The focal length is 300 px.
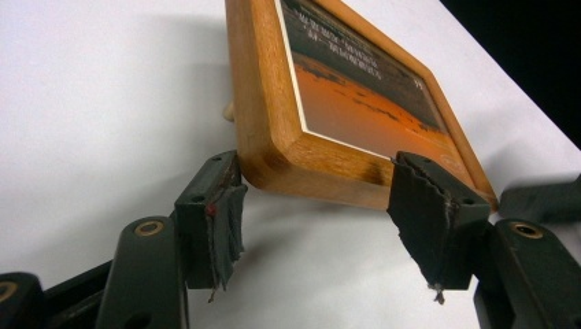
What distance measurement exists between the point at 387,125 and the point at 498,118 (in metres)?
0.22

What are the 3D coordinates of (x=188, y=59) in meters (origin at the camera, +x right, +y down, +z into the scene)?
(-0.058, -0.059, 0.167)

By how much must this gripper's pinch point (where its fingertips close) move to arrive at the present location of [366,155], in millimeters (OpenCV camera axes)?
(16, -11, -14)

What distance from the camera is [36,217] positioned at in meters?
0.10

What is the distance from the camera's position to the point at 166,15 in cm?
17.8

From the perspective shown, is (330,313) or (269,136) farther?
(330,313)

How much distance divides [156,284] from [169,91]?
0.12 meters

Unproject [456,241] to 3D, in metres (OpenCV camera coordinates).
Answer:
(0.040, 0.019, 0.072)

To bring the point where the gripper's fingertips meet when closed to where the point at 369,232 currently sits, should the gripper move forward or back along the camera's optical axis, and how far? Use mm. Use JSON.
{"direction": "forward", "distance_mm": 44}

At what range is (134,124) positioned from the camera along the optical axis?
5.34 inches

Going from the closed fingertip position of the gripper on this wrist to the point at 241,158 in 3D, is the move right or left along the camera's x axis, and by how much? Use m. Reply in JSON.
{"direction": "left", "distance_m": 0.024}

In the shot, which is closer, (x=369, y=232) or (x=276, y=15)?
(x=276, y=15)

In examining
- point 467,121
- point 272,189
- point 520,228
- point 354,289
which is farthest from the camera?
point 467,121

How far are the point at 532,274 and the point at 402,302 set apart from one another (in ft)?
0.34

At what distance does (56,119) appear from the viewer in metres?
0.12

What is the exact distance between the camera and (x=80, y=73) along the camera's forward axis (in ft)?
0.45

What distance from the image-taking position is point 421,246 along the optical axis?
0.273ft

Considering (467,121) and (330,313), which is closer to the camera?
(330,313)

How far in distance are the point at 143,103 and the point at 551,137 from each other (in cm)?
39.2

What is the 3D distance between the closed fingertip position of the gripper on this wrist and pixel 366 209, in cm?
6.3

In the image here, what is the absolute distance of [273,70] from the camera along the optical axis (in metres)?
0.09

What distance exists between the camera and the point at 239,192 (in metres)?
0.09

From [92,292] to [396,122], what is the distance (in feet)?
0.45

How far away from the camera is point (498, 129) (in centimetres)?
27.7

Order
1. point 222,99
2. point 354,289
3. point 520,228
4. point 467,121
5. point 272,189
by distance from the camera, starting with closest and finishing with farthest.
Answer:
1. point 520,228
2. point 272,189
3. point 354,289
4. point 222,99
5. point 467,121

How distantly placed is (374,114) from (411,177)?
55 mm

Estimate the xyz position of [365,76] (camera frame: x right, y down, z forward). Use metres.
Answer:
(0.039, -0.046, 0.155)
